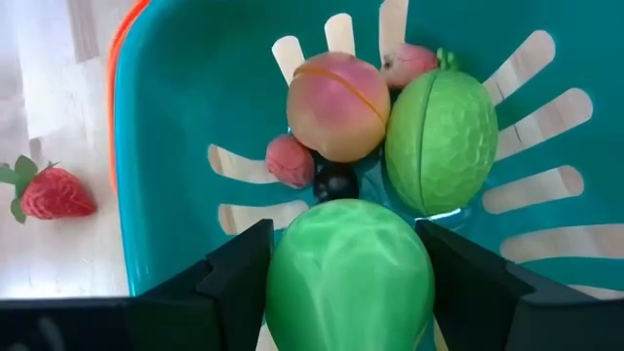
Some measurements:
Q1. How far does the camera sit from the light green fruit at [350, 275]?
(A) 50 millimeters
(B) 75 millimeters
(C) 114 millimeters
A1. B

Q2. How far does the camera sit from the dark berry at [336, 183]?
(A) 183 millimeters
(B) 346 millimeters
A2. A

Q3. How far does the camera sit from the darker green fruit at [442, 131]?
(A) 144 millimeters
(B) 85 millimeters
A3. A

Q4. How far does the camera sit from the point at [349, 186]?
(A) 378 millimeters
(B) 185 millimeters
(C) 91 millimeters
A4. B

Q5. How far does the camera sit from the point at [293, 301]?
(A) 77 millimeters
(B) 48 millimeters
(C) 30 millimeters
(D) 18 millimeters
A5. A

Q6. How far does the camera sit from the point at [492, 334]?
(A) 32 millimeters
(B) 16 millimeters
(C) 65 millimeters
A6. C

